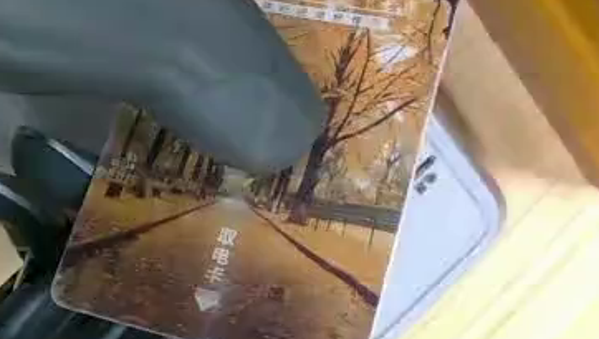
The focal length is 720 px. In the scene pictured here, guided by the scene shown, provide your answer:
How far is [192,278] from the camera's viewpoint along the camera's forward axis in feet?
0.40

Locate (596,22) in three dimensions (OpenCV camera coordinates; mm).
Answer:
(67, -33, 163)

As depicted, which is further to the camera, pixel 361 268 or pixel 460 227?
pixel 460 227

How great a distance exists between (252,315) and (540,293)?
0.15m

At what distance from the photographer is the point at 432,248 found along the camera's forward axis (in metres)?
0.19

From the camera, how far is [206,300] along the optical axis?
121mm

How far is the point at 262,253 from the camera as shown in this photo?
0.12 meters

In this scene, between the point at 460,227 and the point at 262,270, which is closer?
the point at 262,270

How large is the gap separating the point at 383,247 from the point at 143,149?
0.05 m

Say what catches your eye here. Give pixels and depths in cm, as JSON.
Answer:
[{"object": "hotel card", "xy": [282, 242], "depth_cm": 12.2}, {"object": "sensor", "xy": [442, 224], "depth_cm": 18.8}]

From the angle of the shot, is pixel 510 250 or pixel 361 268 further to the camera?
pixel 510 250

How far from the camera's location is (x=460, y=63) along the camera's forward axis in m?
0.22

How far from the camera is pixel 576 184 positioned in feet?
0.77

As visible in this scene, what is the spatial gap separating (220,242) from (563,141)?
14.5cm

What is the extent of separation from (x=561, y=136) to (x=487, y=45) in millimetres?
39

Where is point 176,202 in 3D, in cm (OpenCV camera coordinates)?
(-2.2, 0.6, 12.6)

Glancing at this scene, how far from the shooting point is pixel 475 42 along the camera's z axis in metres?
0.22

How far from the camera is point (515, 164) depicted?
226 mm
